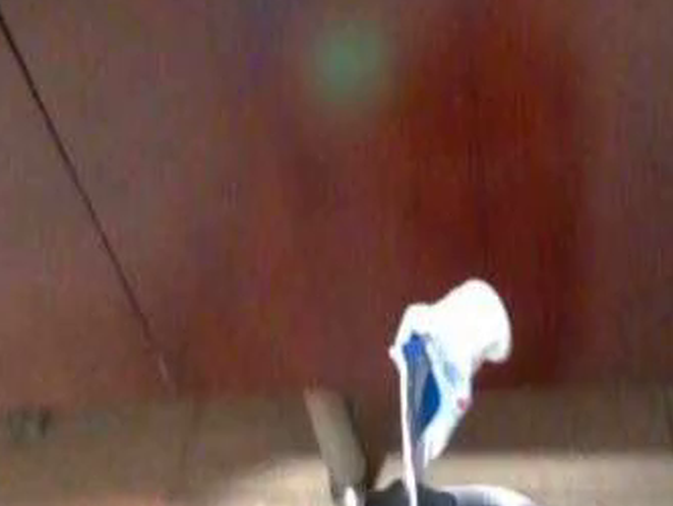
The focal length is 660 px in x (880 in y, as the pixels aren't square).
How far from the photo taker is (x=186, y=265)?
56.3 centimetres

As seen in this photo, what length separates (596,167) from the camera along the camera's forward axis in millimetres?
438

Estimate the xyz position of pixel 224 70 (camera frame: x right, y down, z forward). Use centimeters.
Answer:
(-7.5, -9.2, 45.8)

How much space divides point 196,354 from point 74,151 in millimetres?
179

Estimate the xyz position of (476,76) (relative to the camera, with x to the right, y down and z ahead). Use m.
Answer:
(0.090, -0.084, 0.422)

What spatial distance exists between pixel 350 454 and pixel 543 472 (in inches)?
8.52

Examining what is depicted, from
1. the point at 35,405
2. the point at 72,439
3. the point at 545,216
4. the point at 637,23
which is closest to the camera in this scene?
the point at 637,23

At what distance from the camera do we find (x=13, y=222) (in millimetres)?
578

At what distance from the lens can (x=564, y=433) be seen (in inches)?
28.86

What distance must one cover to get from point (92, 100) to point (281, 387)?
254 mm

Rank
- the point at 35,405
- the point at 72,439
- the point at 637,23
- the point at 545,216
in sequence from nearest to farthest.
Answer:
the point at 637,23 → the point at 545,216 → the point at 35,405 → the point at 72,439

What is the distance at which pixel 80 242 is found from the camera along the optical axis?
0.57 metres

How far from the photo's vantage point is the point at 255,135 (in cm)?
48.1

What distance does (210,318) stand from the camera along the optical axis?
23.35 inches

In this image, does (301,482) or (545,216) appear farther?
(301,482)

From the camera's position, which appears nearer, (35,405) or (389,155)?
(389,155)

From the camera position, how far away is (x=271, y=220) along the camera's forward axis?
1.706ft

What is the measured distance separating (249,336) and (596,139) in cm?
32.1

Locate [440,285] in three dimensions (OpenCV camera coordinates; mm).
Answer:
(83, 20, 520)

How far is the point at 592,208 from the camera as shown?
45.5 centimetres

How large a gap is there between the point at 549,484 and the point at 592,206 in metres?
0.34

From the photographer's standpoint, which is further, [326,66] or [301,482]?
[301,482]

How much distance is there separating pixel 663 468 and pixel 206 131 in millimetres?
540
